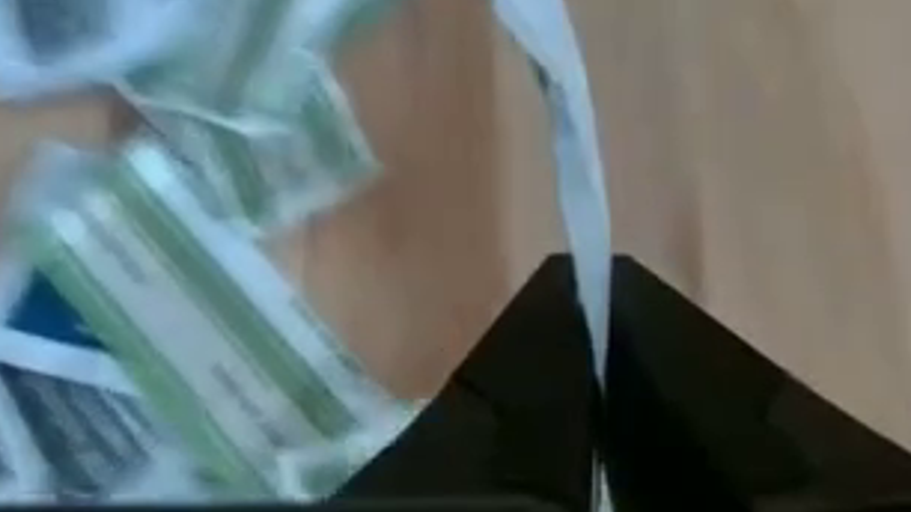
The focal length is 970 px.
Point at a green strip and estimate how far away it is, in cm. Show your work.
Location: (215, 293)
Edges: (110, 174), (343, 433)
Size in pixels = sqrt((343 - 110)^2 + (433 - 174)^2) = 348 px
Physical size: about 7.4 cm
Distance = focal length * physical size / size in pixels = 970 * 7.4 / 348 = 20.6 cm
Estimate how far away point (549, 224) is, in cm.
21.5
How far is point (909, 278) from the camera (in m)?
0.216
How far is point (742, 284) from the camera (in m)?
0.213
